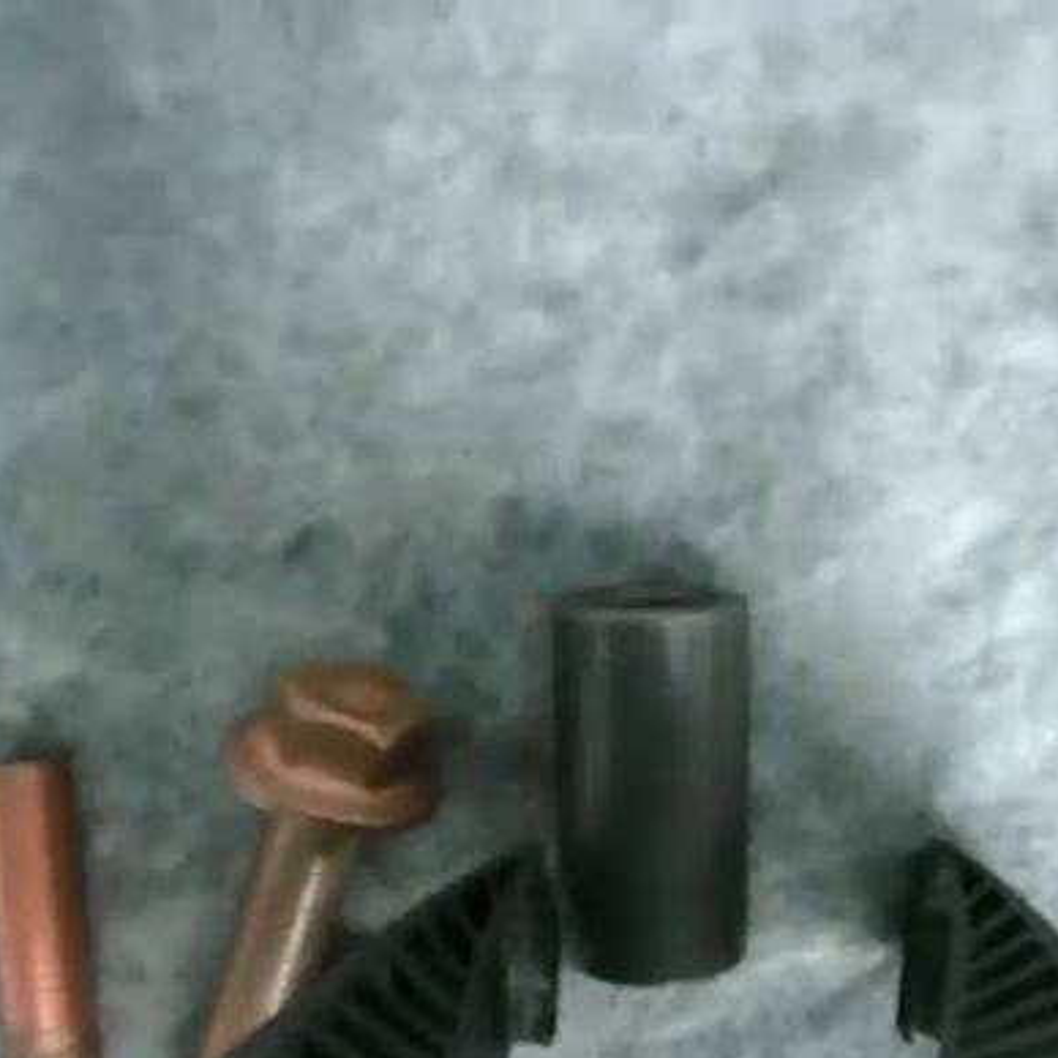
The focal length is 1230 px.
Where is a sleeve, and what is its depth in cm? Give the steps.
Pixel: (653, 778)
Edge pixels: (651, 584), (651, 985)
Apparent span = 985 − 584 = 401 px
Physical span ≈ 4.0 cm
Depth = focal length × physical span ÷ apparent span = 1230 × 4.0 ÷ 401 = 12.3 cm
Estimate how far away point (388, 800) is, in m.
0.129
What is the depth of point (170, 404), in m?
0.134
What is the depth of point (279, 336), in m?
0.132
